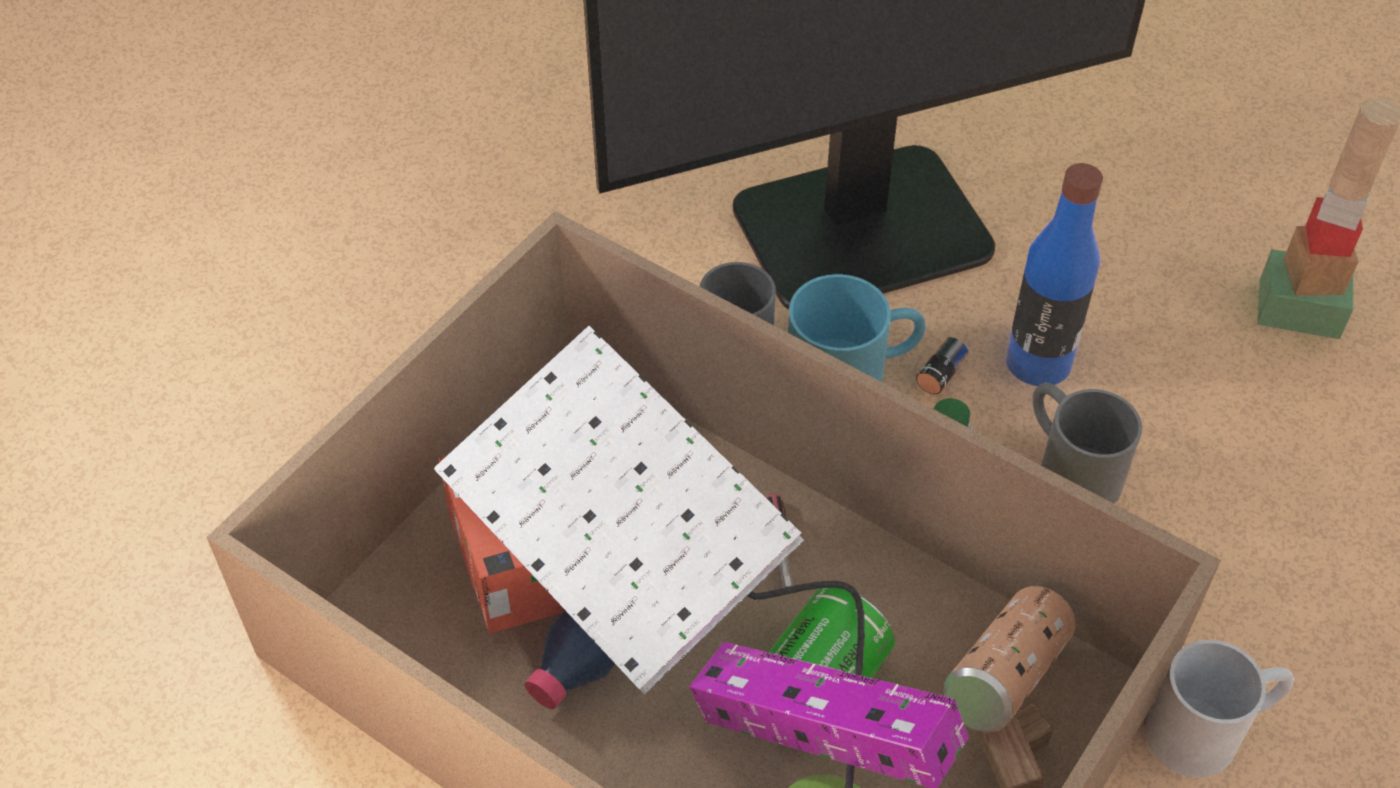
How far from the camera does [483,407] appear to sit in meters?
1.42

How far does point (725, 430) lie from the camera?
144.0 centimetres

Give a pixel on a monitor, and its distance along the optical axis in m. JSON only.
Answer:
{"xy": [840, 86], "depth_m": 1.449}

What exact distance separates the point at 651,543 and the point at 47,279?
720 mm

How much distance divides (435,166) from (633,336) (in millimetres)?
366

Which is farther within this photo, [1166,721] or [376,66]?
[376,66]

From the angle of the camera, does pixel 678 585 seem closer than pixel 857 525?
Yes

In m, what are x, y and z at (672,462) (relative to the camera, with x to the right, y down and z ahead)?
(-0.020, 0.051, 1.232)

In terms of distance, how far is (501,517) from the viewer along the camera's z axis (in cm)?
123.7

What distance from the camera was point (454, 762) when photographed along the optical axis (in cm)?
119.0

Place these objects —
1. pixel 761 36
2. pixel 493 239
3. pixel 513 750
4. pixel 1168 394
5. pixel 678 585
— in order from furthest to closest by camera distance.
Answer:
pixel 493 239, pixel 1168 394, pixel 761 36, pixel 678 585, pixel 513 750

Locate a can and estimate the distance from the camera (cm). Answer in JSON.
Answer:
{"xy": [1010, 658], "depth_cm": 120.1}

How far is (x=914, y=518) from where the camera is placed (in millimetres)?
1354

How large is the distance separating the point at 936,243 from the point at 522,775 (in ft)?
2.32

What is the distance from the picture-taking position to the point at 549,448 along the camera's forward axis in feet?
4.10

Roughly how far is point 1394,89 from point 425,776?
1.21 metres

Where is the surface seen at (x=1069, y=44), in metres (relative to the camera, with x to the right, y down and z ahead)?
(0.336, -0.318, 1.512)

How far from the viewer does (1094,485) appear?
1.37 metres

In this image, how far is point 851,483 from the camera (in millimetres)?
1376
